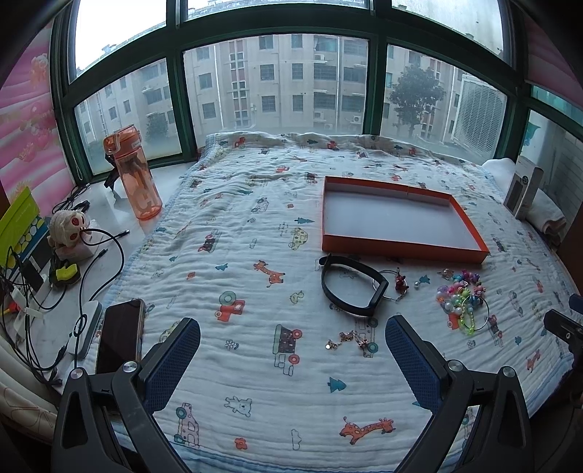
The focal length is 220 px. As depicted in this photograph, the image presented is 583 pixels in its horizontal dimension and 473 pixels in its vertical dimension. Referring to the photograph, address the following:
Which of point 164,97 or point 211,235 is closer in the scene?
point 211,235

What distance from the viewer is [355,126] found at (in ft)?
2.032

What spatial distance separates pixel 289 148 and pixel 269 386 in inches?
23.99

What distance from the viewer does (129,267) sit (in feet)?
1.025

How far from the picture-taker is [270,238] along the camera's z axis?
35.1cm

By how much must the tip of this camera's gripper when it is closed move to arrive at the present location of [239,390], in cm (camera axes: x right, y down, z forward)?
(-5.1, 10.0, 5.6)

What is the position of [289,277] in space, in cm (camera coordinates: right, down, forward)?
(-0.3, 3.1, 29.4)

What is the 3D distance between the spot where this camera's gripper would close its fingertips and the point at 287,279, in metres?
0.160

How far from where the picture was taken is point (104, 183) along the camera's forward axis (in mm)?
527

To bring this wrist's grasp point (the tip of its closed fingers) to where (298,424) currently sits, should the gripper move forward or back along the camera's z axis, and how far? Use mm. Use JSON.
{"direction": "forward", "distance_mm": 30}

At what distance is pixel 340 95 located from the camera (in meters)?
0.553

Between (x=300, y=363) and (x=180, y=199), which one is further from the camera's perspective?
(x=180, y=199)

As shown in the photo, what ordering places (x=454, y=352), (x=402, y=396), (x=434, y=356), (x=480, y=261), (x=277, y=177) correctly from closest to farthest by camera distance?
(x=434, y=356) → (x=402, y=396) → (x=454, y=352) → (x=480, y=261) → (x=277, y=177)

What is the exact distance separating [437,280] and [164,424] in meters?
0.389

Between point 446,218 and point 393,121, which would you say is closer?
point 446,218

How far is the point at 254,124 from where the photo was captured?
24.88 inches

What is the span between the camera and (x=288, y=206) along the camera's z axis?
0.414 m

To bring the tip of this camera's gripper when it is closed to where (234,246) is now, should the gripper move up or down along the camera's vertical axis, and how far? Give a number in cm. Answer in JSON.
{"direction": "up", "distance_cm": 4.6}

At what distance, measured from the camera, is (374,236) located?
0.349 metres

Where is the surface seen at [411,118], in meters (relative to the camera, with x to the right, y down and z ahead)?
(0.400, -0.452, 0.569)

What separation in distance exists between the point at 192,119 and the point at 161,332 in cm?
68.4

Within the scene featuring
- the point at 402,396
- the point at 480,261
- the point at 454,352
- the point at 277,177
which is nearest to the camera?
the point at 402,396

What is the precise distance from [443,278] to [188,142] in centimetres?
79.0

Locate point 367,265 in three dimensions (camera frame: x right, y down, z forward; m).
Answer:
(0.107, 0.017, 0.305)

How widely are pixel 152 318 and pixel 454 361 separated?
31.1 cm

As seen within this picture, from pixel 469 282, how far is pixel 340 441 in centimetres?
29.5

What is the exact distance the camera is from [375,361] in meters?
0.206
